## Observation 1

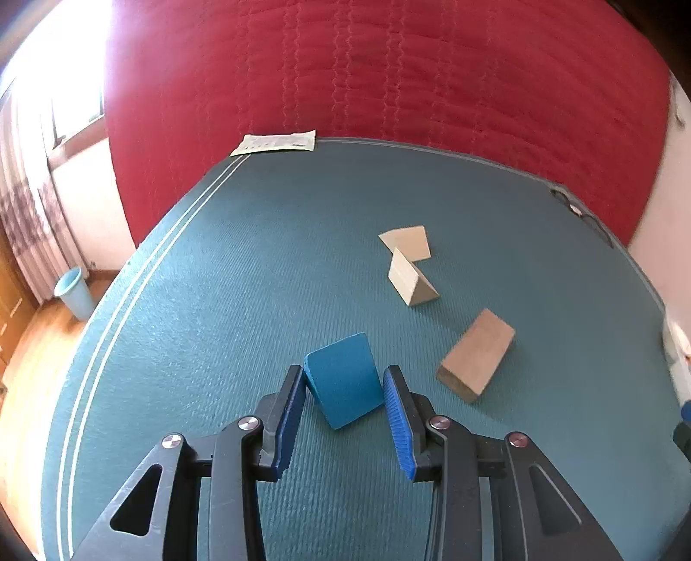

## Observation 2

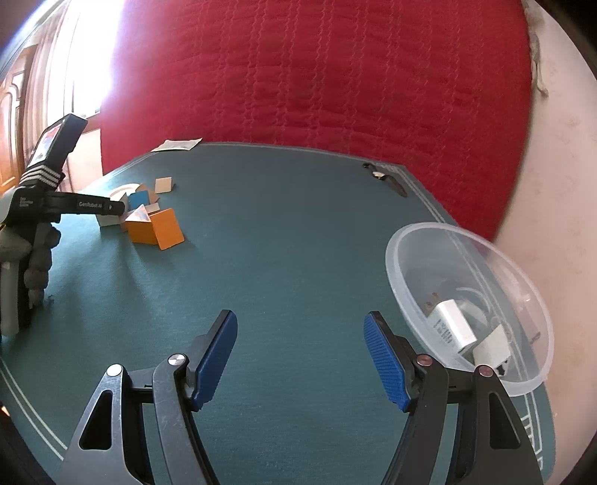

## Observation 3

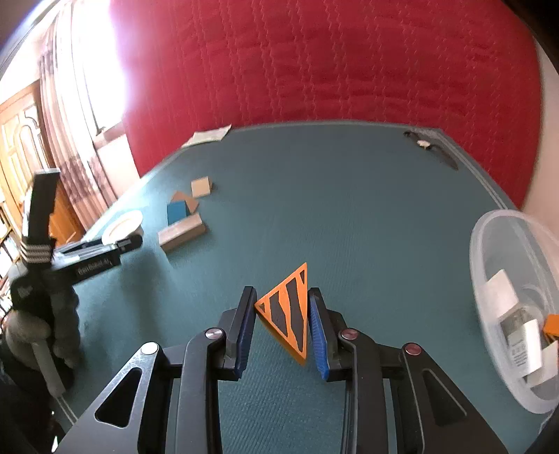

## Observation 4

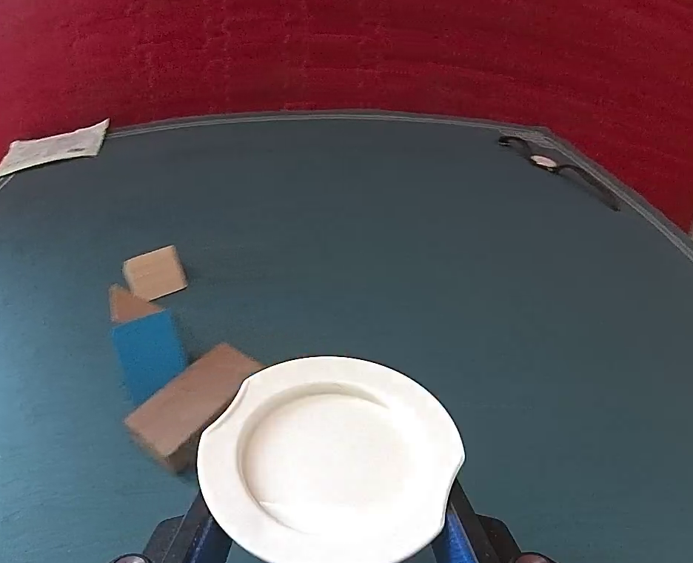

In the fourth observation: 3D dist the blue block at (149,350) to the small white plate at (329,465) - 0.120 m
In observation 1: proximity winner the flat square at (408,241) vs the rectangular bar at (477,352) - the rectangular bar
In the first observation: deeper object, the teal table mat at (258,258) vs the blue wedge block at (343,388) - the teal table mat
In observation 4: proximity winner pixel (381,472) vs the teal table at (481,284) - pixel (381,472)
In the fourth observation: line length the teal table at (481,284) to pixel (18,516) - 0.282 m
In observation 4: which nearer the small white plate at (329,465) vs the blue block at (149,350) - the small white plate
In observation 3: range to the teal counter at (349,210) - 0.235 m
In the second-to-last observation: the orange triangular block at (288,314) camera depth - 0.111 m
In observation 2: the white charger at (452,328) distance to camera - 0.139 m
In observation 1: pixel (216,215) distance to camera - 0.246 m
